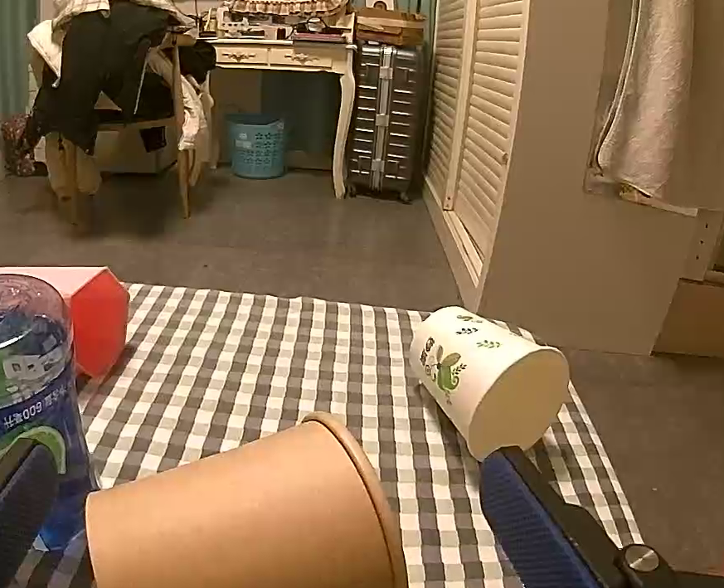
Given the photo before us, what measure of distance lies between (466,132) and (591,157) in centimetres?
77.3

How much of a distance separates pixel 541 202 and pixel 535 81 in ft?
0.958

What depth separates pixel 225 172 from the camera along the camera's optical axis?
8.222 ft

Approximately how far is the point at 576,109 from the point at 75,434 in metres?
1.210

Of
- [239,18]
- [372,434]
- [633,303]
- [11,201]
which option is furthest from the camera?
[239,18]

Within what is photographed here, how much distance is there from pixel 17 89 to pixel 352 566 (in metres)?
3.464

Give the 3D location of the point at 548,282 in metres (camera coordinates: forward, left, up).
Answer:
(1.294, -0.497, 0.031)

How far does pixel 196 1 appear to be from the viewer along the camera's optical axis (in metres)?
2.271

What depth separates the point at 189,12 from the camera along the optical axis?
230.5 centimetres

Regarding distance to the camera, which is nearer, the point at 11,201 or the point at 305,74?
the point at 11,201

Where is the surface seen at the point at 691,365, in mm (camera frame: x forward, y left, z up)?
(1408, -1090, -222)

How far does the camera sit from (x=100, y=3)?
4.108ft

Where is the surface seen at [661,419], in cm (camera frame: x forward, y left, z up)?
(116.2, -80.9, -31.9)

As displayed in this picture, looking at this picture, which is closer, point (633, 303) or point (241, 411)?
point (241, 411)

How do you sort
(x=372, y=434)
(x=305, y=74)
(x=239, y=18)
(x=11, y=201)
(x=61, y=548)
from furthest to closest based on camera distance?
(x=305, y=74), (x=239, y=18), (x=11, y=201), (x=372, y=434), (x=61, y=548)

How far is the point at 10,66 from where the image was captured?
95.42 inches

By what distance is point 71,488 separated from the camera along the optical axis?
6.80 inches

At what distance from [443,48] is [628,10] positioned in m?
1.313

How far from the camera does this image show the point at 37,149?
7.234 ft

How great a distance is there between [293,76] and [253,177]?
56.1 centimetres

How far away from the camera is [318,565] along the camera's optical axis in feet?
0.431

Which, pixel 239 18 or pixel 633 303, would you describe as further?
pixel 239 18

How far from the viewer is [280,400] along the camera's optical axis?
0.299 metres
